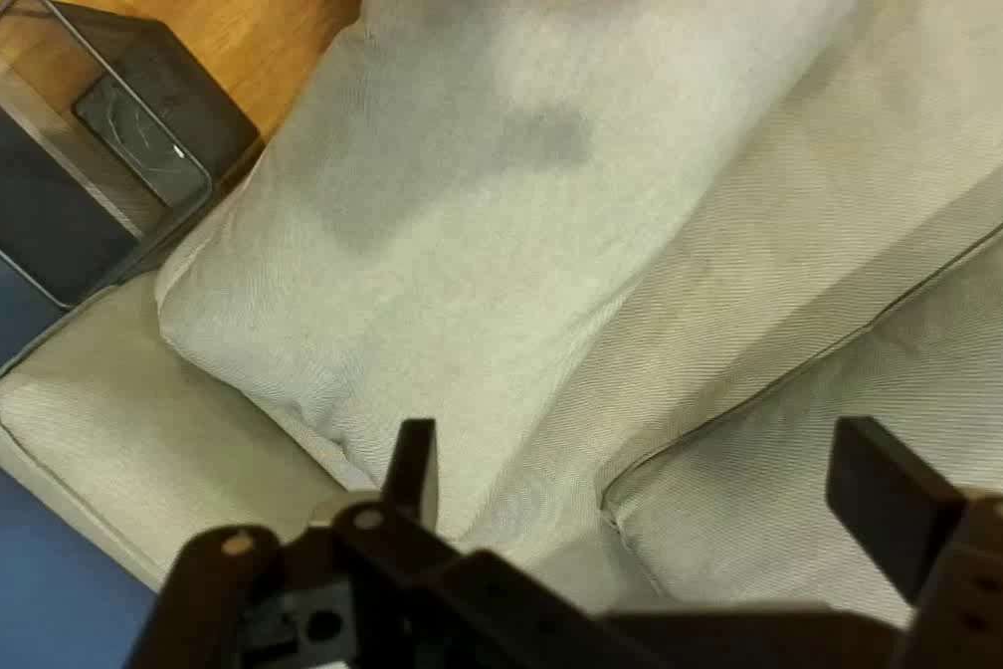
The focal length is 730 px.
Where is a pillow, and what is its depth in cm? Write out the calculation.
Position in the image: (506, 142)
Opposite edges: (331, 47), (639, 276)
Size in pixels = √((639 - 331)² + (276 - 47)²) = 384 px
Physical size ≈ 29.1 cm
Depth = focal length × physical size / size in pixels = 730 × 29.1 / 384 = 55.3 cm
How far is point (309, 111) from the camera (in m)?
0.562
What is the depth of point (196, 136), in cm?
104.6
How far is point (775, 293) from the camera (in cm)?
82.7
